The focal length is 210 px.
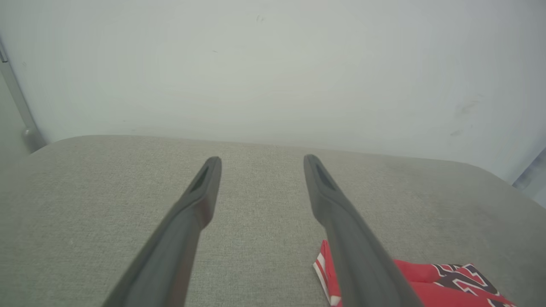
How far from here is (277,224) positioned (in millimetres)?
283

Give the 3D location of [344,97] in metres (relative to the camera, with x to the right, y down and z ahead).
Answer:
(0.224, -0.150, 0.641)

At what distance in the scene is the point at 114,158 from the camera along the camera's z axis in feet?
1.199

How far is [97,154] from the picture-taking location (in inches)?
14.59

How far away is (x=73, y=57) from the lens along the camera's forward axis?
1.763ft

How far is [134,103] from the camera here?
61.3 centimetres

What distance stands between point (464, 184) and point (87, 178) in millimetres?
727

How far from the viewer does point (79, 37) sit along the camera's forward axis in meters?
0.513

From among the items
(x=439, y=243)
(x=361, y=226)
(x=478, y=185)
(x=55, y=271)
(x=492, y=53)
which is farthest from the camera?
(x=492, y=53)

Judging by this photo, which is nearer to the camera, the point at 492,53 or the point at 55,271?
the point at 55,271

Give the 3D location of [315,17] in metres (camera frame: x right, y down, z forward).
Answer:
(0.112, -0.326, 0.525)

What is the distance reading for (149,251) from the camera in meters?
0.058

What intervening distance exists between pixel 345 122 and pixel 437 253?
0.472 meters

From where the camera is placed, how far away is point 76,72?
0.558m

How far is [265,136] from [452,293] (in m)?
0.563

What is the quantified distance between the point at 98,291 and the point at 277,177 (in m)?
0.267

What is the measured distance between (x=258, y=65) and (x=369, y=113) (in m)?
0.389

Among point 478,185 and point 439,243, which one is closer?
point 439,243

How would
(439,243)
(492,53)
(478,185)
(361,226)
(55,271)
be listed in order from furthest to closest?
1. (492,53)
2. (478,185)
3. (439,243)
4. (55,271)
5. (361,226)

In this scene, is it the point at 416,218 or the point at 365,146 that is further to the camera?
the point at 365,146

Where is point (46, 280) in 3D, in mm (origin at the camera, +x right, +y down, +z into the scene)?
(-217, 131, 186)

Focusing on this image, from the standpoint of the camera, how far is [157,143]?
43.4cm

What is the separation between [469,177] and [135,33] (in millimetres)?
907
